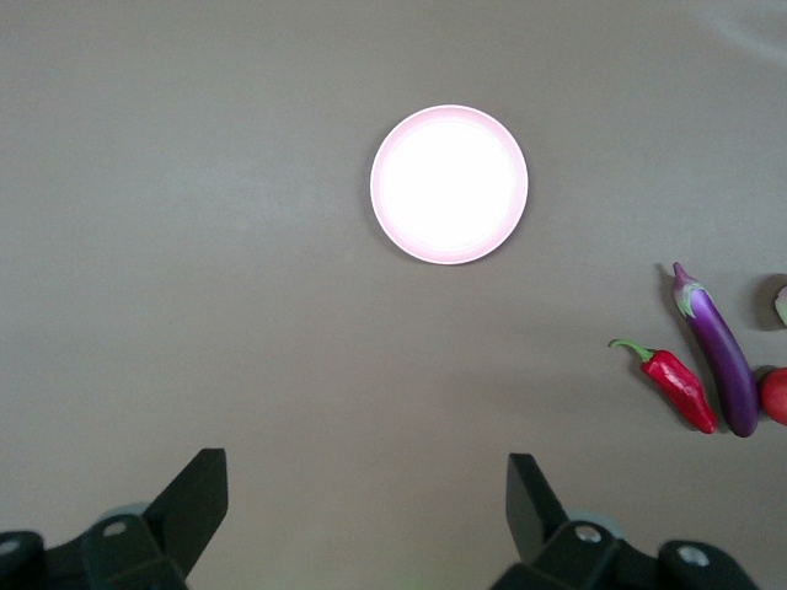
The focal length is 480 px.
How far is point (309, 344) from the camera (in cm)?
65.5
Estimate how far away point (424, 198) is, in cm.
62.1
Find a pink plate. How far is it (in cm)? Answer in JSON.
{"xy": [449, 171], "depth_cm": 61.6}
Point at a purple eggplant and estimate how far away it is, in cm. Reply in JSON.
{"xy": [735, 386], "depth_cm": 60.7}
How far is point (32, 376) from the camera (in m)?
0.673
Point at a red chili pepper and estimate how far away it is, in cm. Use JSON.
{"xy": [679, 384], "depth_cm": 61.0}
